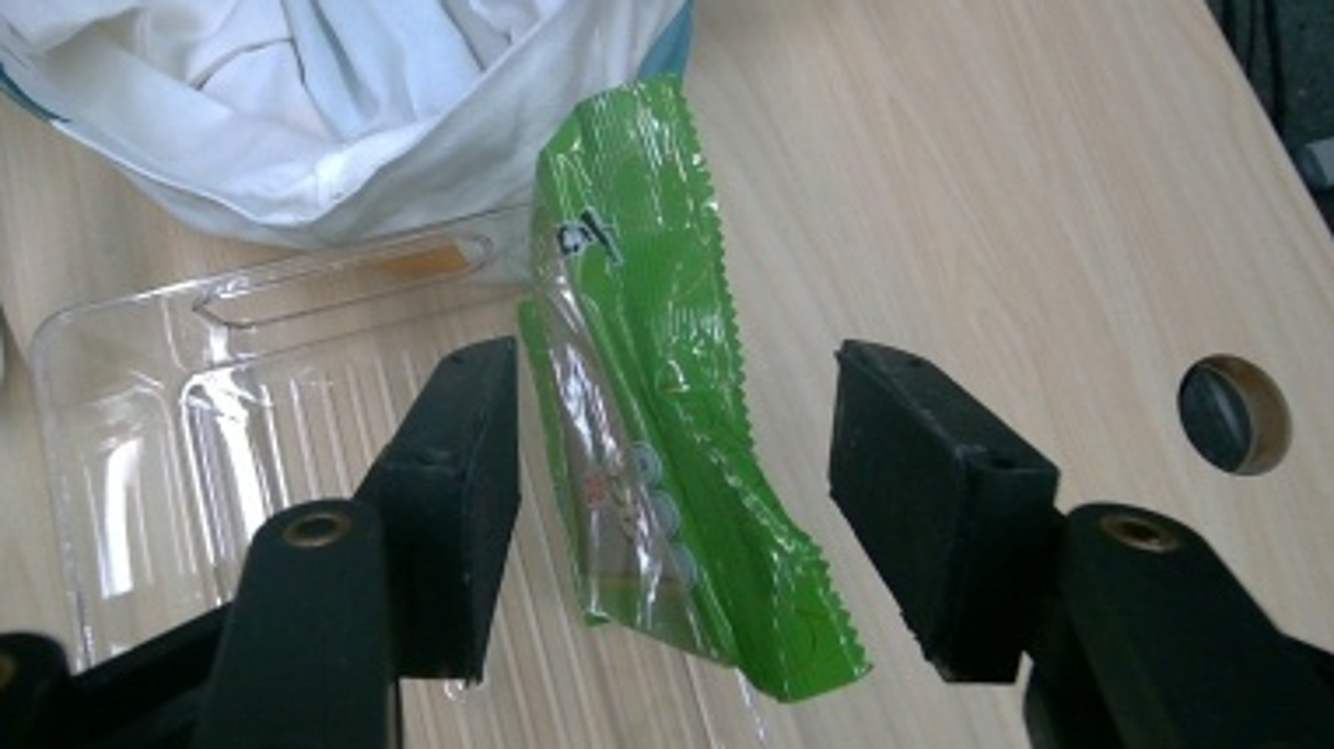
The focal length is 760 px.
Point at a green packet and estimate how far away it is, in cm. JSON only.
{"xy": [698, 568], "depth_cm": 13.4}
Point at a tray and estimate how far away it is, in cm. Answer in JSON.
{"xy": [229, 383], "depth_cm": 27.1}
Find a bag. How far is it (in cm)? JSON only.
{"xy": [320, 78], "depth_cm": 28.2}
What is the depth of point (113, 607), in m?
0.25
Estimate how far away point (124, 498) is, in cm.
25.9
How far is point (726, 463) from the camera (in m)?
0.13
